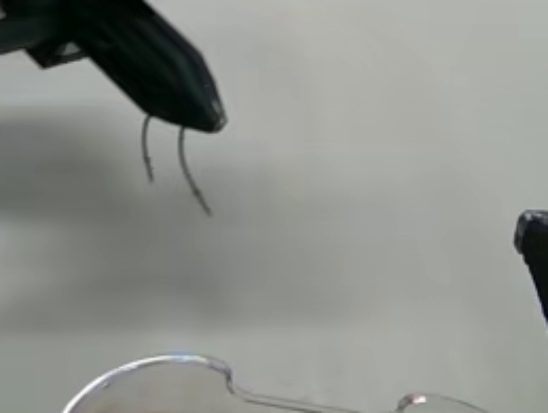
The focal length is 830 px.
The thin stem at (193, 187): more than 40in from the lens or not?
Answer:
no
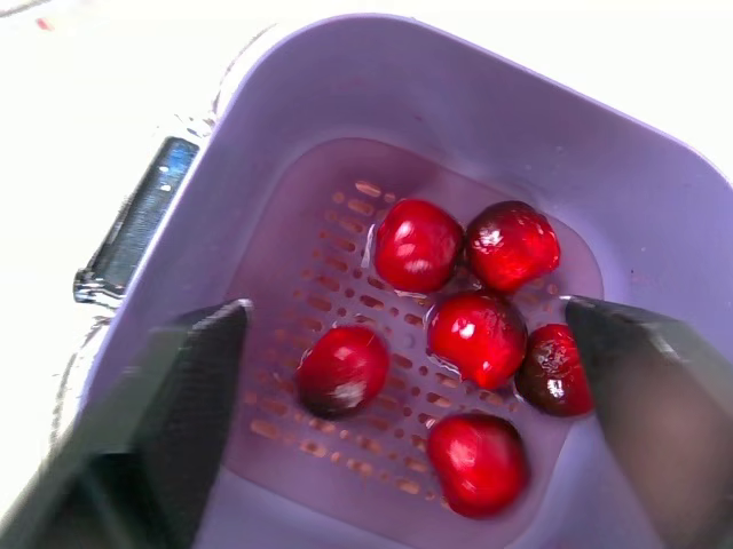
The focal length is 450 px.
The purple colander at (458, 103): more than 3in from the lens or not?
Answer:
yes
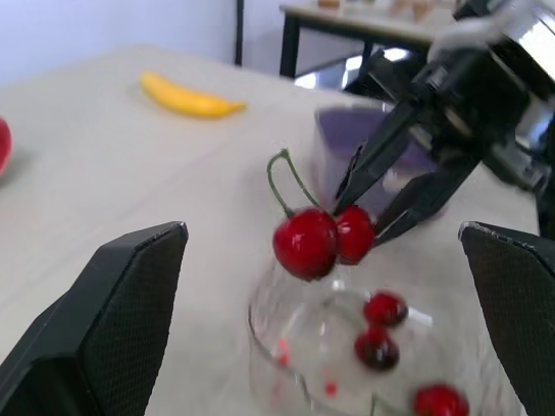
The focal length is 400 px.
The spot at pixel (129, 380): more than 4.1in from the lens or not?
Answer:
no
